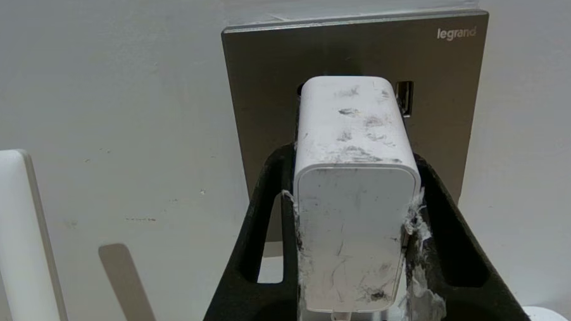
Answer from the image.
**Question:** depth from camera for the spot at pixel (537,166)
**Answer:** 0.169 m

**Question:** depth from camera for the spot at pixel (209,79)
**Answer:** 0.152 m

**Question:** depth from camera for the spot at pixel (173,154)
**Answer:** 0.164 m

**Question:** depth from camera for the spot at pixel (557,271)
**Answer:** 0.193 m

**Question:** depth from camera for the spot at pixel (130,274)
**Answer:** 0.187 m

